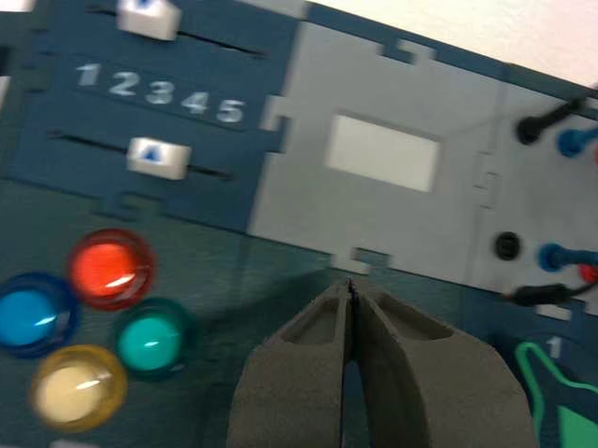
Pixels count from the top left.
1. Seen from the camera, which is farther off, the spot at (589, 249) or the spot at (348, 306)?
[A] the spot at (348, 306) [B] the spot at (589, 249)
[B] the spot at (589, 249)
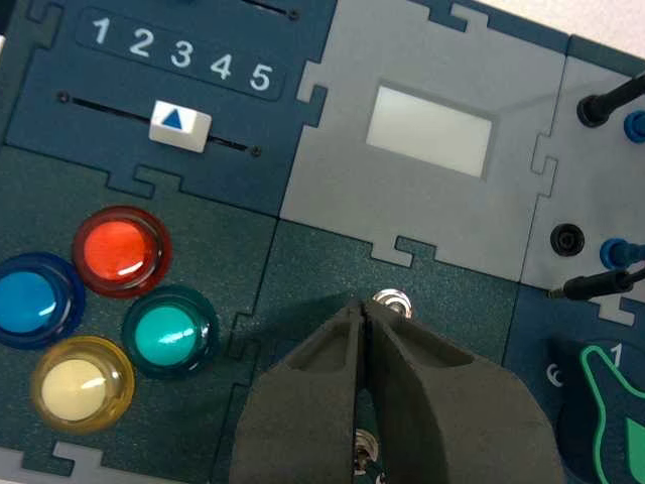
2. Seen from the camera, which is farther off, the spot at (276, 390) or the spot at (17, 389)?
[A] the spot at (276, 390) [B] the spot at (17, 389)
[B] the spot at (17, 389)
